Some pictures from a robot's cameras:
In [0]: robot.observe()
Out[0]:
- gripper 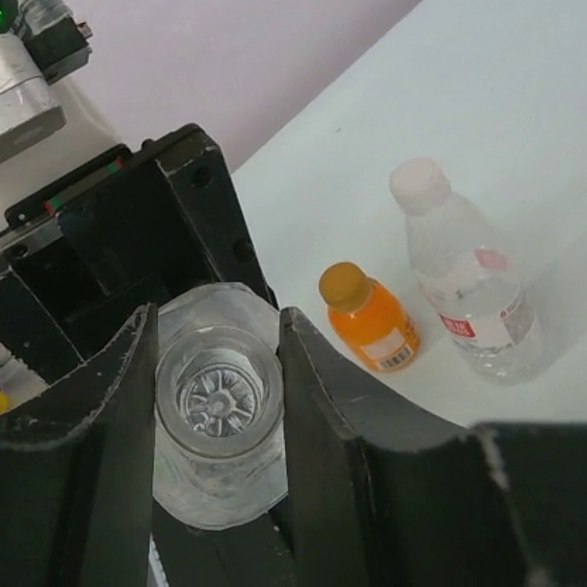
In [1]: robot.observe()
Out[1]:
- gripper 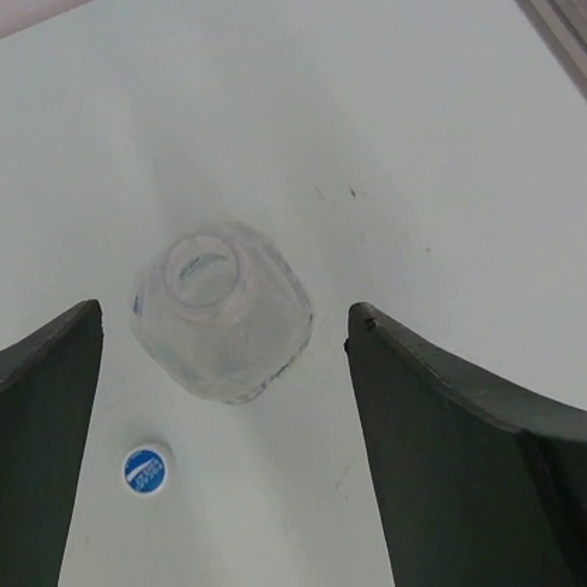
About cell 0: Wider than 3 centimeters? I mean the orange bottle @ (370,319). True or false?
true
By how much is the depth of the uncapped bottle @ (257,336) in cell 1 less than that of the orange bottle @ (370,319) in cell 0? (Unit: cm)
10.8 centimeters
